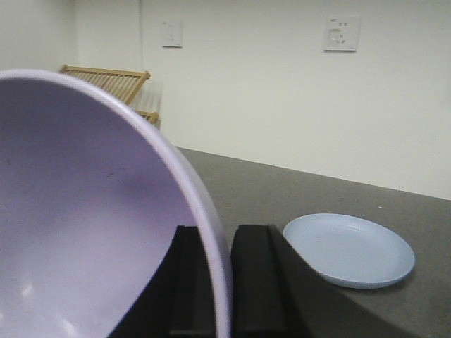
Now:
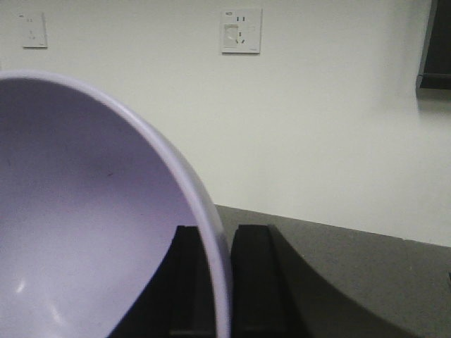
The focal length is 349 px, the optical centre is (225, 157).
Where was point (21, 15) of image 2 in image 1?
[164, 22]
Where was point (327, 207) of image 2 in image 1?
[406, 177]
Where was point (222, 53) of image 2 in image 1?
[324, 51]
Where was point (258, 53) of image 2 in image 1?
[355, 50]
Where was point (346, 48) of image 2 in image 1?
[431, 48]
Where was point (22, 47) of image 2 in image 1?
[163, 46]
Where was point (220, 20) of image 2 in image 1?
[325, 25]
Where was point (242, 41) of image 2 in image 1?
[343, 42]
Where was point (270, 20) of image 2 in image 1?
[368, 24]
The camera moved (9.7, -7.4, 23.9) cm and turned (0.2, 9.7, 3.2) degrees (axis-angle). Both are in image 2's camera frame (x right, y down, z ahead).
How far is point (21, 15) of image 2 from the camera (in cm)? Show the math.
In image 1: (164, 22)
Lens distortion: small
Corrected for the turn = (164, 22) rotated by (-0.2, -9.7, -3.2) degrees = (93, 22)
Shift in x = 93 - 21 = 72 px
Pixels from centre = 93 - 225 = -132 px
Depth = (focal length × move right - pixels from centre × move ahead) / shift = (349 × 9.7 - (-132) × 23.9) / 72 = (3385.3 - (-3154.8)) / 72 = 6540.1 / 72 = 90.8 cm
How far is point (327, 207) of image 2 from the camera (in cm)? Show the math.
In image 1: (406, 177)
Lens distortion: small
Corrected for the turn = (406, 177) rotated by (-0.2, -9.7, -3.2) degrees = (337, 169)
Shift in y = 169 - 207 = -38 px
Pixels from centre = 169 - 157 = 12 px
Depth = (focal length × move down - pixels from centre × move ahead) / shift = (349 × (-7.4) - 12 × 23.9) / (-38) = (-2582.6 - 286.8) / (-38) = -2869.4 / (-38) = 75.5 cm
